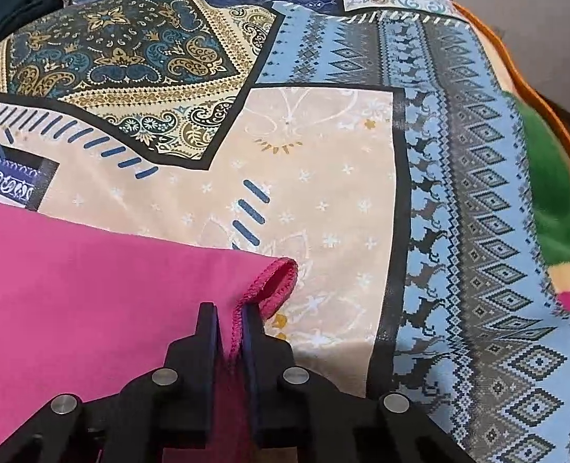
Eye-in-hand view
Operator: how far away is the spot at pixel (285, 183) from the camera in this shot
Robot: Roughly 14.7 centimetres.
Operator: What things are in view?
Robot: Pink cloth, patterned fabric, black gripper fingers
Operator: What's the depth to the spot at pixel (457, 289)?
Robot: Looks like 11.1 centimetres.
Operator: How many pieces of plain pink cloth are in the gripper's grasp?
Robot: There is one piece of plain pink cloth in its grasp.
Operator: Which is the more distant of the spot at pixel (214, 91) and the spot at pixel (333, 218)?
Robot: Farther: the spot at pixel (214, 91)
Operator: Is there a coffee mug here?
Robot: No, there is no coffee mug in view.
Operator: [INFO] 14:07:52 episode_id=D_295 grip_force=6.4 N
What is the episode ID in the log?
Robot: D_295
Operator: What depth would a depth sensor at the camera report for the point at (314, 182)?
Robot: The point at (314, 182) sits about 14.6 centimetres away.
